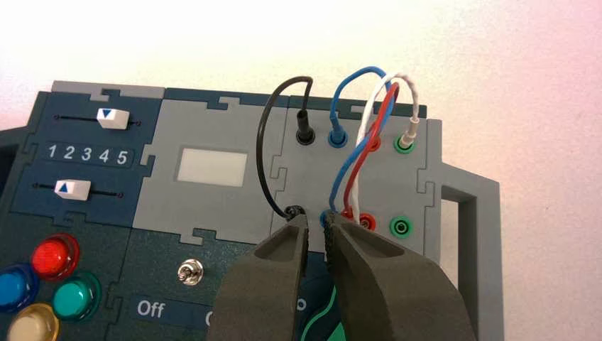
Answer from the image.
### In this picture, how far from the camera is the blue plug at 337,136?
The camera is 19.8 centimeters from the blue plug at 337,136.

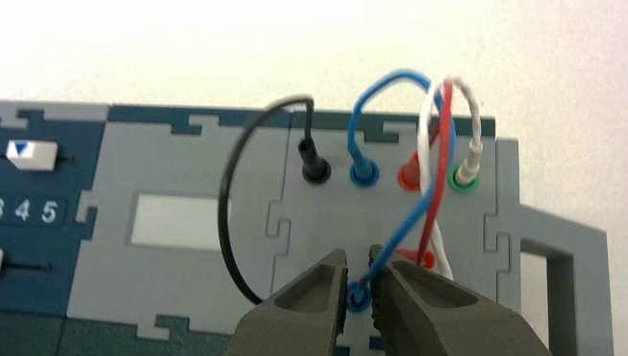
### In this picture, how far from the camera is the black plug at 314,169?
The camera is 18.2 centimeters from the black plug at 314,169.

